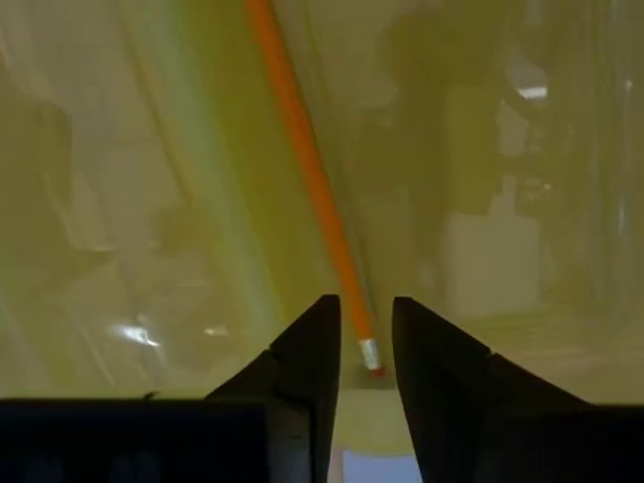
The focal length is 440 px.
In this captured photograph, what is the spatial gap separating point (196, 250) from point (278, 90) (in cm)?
7.1

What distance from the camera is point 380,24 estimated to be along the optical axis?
13.8 centimetres

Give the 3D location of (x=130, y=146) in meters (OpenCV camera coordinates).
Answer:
(-0.072, -0.036, 0.166)

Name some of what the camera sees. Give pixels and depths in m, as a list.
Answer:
- orange pencil (310, 175): 0.156 m

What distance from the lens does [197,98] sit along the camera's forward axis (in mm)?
154

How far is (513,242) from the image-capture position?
0.509 ft

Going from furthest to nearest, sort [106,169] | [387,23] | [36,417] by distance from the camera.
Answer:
[106,169] → [387,23] → [36,417]

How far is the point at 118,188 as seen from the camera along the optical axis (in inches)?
6.76

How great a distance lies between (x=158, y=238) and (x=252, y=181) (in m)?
0.048

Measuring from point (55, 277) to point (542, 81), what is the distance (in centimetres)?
20.4

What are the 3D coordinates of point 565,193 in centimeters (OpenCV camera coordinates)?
(8.4, -1.6, 14.7)

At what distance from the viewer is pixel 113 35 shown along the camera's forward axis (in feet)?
0.503

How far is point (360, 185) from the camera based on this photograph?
156mm

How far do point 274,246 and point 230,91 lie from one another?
0.188 ft

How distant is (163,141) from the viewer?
0.535 feet

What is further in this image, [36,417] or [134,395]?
[134,395]

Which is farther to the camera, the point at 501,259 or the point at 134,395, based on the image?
the point at 134,395

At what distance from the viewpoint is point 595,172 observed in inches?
5.60
